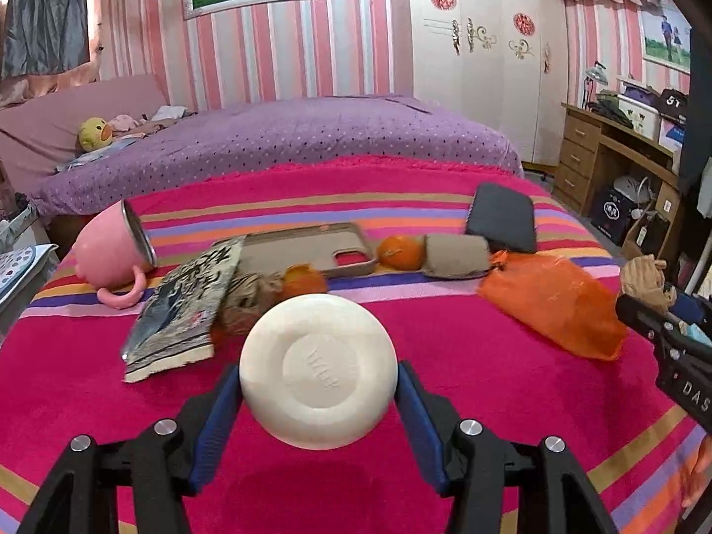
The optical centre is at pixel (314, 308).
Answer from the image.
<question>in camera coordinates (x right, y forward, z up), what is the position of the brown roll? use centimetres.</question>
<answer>(11.4, 23.1, 2.8)</answer>
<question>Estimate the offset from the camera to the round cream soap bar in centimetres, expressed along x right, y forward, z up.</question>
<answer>(0.1, 10.6, -2.7)</answer>
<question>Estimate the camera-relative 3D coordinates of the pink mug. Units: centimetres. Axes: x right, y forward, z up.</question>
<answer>(-17.6, 22.8, 3.5)</answer>
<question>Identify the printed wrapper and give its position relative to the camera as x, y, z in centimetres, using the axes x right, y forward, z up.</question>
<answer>(-8.9, 19.1, -1.2)</answer>
